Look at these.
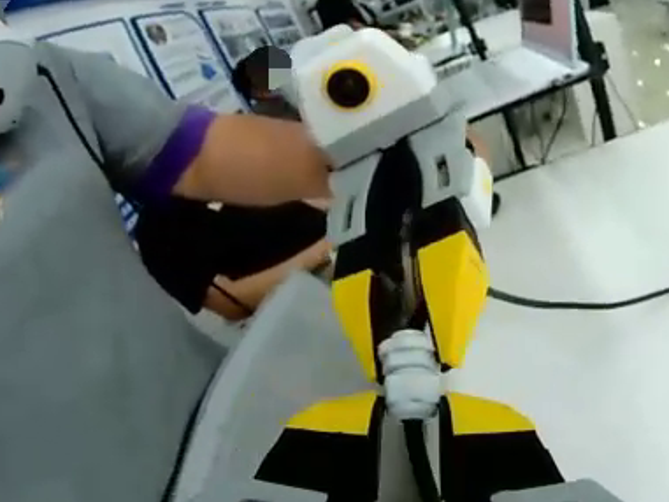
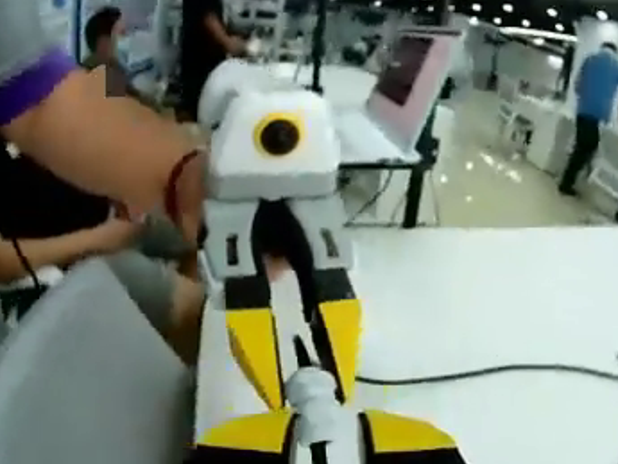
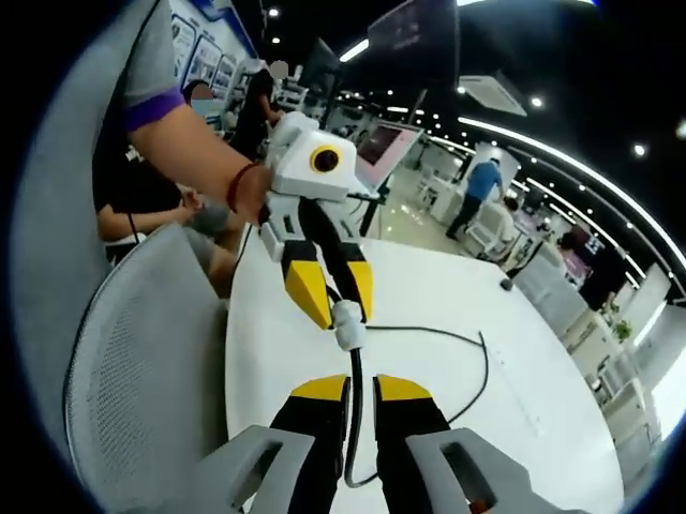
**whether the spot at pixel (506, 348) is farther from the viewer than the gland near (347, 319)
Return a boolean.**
true

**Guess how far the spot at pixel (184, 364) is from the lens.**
Somewhere near 8.2 in.

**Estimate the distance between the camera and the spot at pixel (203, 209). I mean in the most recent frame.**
Around 32.6 in.

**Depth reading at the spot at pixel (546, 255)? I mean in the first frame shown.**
Roughly 16.2 in from the viewpoint.

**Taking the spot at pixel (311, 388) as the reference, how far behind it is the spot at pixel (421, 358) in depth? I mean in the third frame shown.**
That's about 12.7 in.

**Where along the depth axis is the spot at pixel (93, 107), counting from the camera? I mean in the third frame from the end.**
11.8 in, roughly.

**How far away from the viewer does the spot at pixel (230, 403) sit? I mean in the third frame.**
I'd estimate 8.9 in.

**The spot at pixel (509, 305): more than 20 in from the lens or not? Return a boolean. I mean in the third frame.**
true

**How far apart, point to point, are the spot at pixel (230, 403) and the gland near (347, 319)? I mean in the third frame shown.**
Roughly 8.9 in in a straight line.

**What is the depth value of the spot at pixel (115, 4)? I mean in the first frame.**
Approximately 55.7 in.

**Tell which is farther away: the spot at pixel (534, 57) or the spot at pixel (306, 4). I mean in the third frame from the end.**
The spot at pixel (306, 4) sits farther back.

